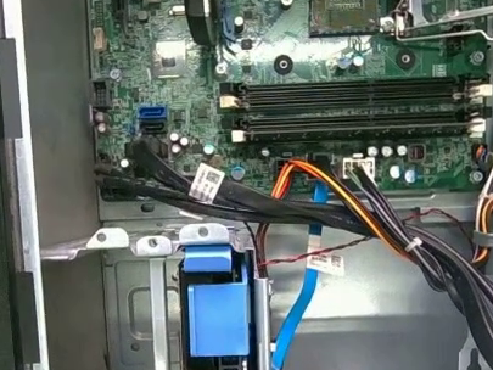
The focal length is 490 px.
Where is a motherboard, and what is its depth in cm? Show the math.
Pixel: (257, 61)
Edges: (91, 71), (486, 71)
Size in the image = 486 - 91 = 395 px
Actual size: about 24.5 cm
Depth = focal length * actual size / size in the image = 490 * 24.5 / 395 = 30.4 cm
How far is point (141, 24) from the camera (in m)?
0.299
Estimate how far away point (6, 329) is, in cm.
15.9
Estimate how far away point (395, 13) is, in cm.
29.1
